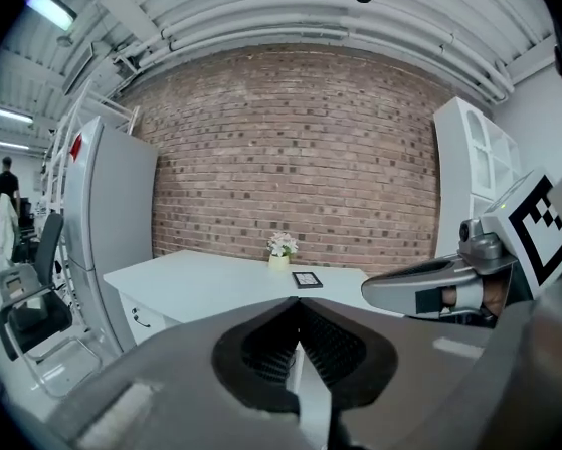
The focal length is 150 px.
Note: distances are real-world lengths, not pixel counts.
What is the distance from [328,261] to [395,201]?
584mm

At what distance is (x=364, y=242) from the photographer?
851 millimetres

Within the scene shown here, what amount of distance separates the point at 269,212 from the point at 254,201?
11.8 cm

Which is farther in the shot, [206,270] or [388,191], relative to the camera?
[388,191]

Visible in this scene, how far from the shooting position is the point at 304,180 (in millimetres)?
878

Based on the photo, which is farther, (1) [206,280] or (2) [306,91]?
(2) [306,91]

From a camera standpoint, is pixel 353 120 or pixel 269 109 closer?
pixel 353 120

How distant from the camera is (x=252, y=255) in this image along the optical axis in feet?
3.14

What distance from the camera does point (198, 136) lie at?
37.66 inches

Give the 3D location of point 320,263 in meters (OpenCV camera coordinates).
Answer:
(0.240, 0.241, 0.900)

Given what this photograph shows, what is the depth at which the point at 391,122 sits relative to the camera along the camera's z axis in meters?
0.76

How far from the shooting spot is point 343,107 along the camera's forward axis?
0.80m

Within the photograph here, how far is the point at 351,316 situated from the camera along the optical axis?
2.64 inches

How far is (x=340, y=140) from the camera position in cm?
82.6

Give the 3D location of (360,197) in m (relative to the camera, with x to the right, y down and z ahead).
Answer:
(0.479, -0.169, 0.837)

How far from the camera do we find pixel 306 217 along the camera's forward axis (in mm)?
894

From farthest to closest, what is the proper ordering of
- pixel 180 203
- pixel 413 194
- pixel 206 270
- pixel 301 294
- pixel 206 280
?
1. pixel 180 203
2. pixel 413 194
3. pixel 206 270
4. pixel 206 280
5. pixel 301 294

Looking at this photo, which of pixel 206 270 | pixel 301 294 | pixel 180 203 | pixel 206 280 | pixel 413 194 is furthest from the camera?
pixel 180 203

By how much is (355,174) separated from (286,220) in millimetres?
512

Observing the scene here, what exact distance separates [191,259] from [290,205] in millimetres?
675

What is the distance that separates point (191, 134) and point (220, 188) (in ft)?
1.71

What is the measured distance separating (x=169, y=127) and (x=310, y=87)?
1147mm

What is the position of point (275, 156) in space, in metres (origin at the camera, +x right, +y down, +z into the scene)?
(-0.035, -0.426, 0.891)
